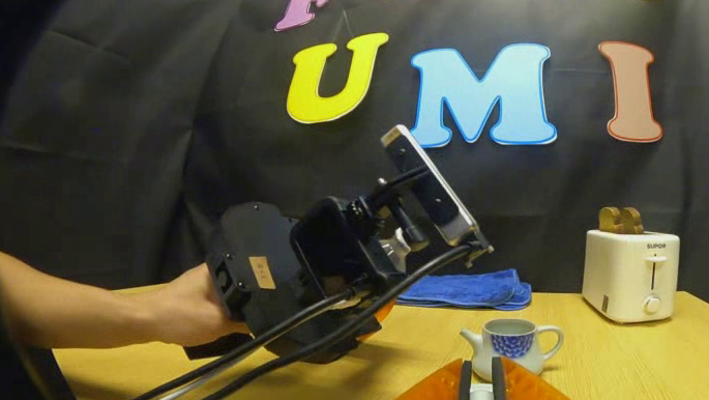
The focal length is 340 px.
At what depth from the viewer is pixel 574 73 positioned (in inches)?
23.79

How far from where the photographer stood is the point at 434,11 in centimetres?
80.4

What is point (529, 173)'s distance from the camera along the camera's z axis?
64.5 centimetres

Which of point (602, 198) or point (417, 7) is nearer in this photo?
point (602, 198)

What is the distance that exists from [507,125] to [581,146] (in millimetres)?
178

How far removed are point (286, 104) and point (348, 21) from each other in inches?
14.10

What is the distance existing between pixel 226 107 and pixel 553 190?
1045 mm

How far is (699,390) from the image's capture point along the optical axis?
0.428 ft

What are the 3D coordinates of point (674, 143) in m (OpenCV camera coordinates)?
(0.710, -0.173, 0.482)

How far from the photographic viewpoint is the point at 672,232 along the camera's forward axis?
477 millimetres

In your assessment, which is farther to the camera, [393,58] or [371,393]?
[393,58]

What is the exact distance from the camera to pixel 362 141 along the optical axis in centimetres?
83.2

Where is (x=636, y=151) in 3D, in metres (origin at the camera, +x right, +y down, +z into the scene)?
(0.612, -0.140, 0.533)

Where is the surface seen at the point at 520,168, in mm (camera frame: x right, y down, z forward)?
(358, -84, 654)

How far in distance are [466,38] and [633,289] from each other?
77.4cm

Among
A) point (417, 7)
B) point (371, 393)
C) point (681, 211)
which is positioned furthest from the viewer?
point (417, 7)

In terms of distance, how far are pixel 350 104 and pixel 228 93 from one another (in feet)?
1.70

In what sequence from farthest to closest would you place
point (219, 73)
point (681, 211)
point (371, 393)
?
point (219, 73) → point (681, 211) → point (371, 393)

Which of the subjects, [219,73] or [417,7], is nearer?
[417,7]

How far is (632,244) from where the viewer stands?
0.35 metres

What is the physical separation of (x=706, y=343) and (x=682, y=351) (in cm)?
5.5

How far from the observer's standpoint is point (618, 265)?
0.38 m

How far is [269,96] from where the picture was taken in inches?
38.11
